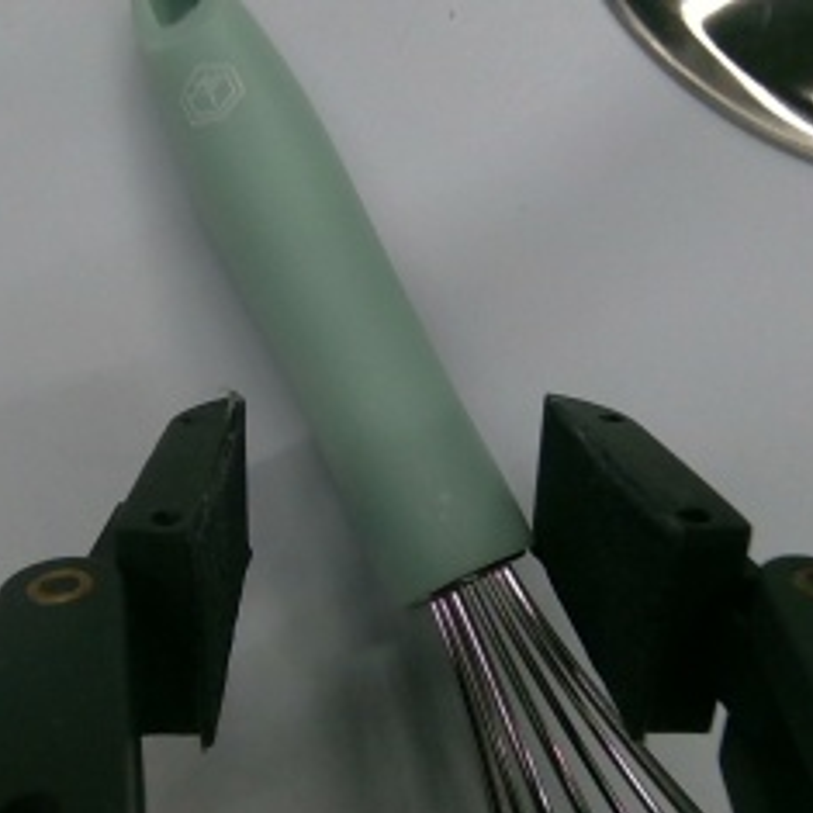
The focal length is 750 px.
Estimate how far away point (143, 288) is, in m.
0.135
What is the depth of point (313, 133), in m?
0.120
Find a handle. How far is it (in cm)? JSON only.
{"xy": [430, 499], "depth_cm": 10.1}
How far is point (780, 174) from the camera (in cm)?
14.9
